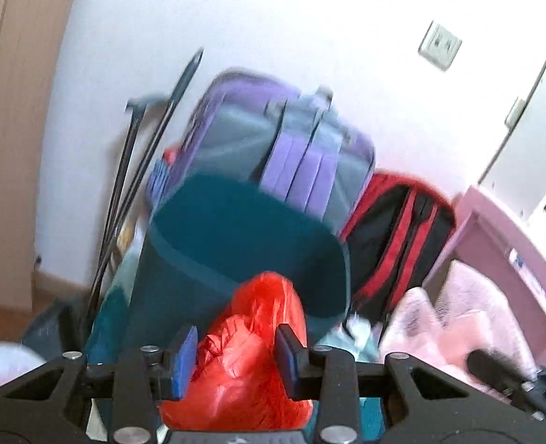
[INFO] measured distance pixel 451,30 to the white wall at 287,28: 35.2 centimeters
[INFO] pixel 183,36 depth estimate: 57.8 centimeters
[INFO] the black-and-red backpack distance to camera: 72.8 centimeters
[INFO] pixel 275,127 depth estimate: 51.3 centimeters
[INFO] crumpled red plastic bag visible: yes
